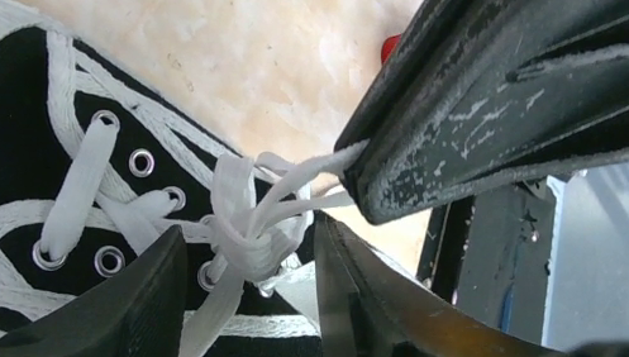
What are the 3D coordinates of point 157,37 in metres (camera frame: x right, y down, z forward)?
(-0.066, -0.059, 0.222)

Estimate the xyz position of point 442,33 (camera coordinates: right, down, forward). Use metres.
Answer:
(0.022, -0.025, 0.098)

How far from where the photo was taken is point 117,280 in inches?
3.80

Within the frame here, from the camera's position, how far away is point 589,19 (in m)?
0.10

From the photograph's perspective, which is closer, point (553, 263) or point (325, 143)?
point (325, 143)

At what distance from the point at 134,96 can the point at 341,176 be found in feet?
0.28

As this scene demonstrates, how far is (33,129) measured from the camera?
0.14m

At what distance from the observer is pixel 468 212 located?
38.4 cm

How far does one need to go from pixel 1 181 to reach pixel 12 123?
1.6cm

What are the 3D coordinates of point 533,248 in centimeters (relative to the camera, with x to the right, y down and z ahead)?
(16.6, 5.4, 43.9)

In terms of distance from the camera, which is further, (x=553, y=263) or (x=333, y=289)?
(x=553, y=263)

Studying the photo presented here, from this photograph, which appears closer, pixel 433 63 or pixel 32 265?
pixel 433 63

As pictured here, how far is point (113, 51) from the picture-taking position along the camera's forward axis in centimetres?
20.6

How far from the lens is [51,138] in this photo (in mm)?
143

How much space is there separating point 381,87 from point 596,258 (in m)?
0.51

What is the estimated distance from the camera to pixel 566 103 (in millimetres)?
107

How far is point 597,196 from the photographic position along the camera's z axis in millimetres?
563

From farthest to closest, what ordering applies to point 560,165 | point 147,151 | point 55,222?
point 147,151 → point 55,222 → point 560,165

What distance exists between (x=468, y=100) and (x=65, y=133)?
107mm

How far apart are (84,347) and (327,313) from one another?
0.07 m

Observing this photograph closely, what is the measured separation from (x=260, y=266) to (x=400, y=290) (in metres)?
0.05

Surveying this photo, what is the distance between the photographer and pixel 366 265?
11.3 centimetres

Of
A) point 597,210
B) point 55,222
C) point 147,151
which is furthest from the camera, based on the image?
point 597,210
